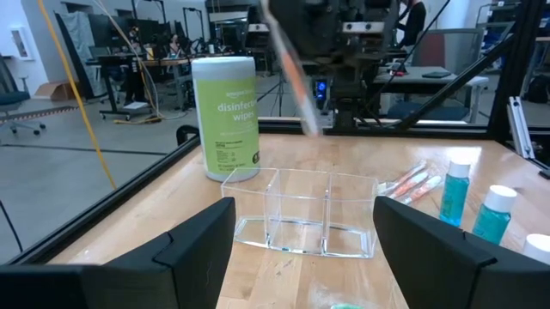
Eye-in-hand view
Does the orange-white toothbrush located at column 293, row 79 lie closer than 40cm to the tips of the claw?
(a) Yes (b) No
a
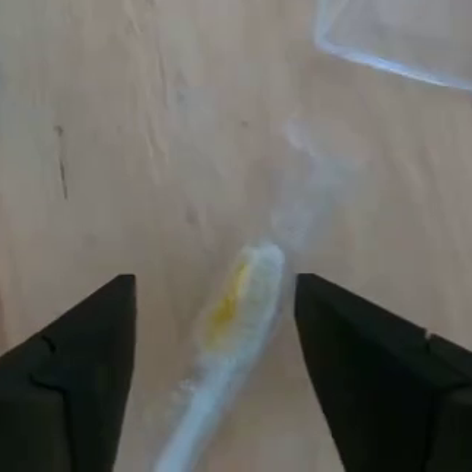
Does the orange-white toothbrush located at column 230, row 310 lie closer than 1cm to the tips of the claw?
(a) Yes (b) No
b
